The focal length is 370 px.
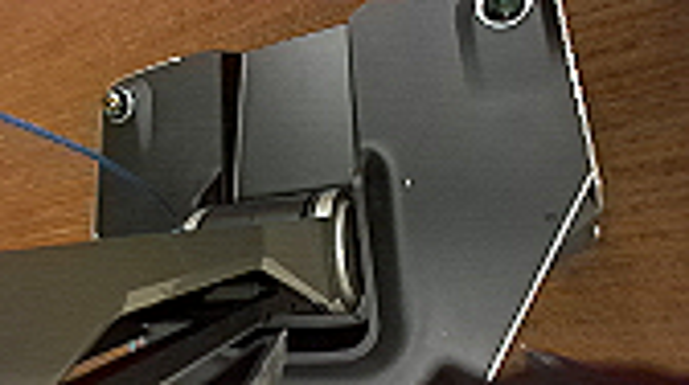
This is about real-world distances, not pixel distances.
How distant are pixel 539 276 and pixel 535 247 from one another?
0.090ft

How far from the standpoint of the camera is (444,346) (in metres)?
0.37

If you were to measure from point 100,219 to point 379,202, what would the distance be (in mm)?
432

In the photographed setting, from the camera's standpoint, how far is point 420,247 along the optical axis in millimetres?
388

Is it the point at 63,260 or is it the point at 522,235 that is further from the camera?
the point at 522,235

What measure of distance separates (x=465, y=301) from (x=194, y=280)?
0.886ft

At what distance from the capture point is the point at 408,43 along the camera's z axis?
0.43 meters

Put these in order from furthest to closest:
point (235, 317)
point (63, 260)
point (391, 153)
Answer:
point (391, 153), point (235, 317), point (63, 260)

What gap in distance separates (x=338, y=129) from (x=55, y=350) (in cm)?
38.1

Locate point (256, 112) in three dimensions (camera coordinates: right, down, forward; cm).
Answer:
(-12.5, -11.5, 53.3)

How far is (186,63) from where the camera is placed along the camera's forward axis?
0.54 meters

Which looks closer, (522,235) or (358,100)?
(522,235)

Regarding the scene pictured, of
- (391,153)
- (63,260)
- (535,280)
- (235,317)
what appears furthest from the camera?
(391,153)

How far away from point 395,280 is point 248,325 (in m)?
0.18

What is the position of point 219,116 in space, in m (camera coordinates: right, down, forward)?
(-0.171, -0.105, 0.510)

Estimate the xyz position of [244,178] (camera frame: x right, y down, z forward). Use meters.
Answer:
(-0.137, -0.020, 0.511)

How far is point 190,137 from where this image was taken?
0.52m

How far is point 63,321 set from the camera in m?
0.14

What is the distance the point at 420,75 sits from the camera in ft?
1.39

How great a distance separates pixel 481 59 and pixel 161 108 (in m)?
0.44

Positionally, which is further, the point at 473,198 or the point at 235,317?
the point at 473,198

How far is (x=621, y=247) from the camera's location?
41.6cm

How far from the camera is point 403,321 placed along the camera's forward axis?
0.38 meters
